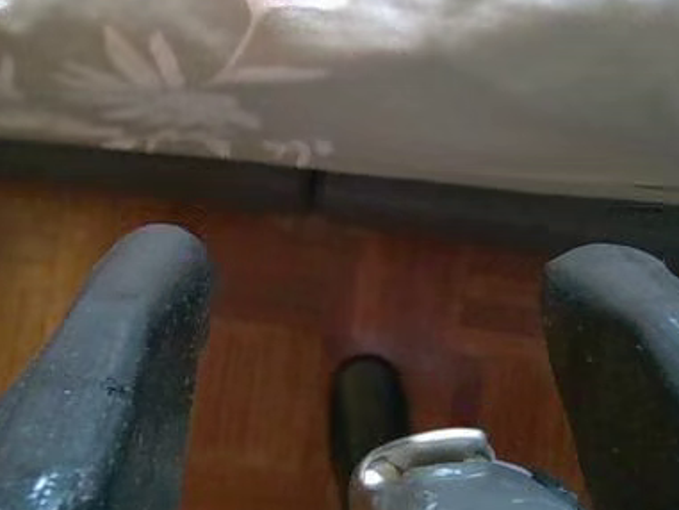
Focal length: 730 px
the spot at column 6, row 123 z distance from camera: 315mm
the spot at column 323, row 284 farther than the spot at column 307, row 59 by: 429mm
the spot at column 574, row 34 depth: 247mm
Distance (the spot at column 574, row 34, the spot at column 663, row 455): 206mm
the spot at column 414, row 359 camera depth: 685mm
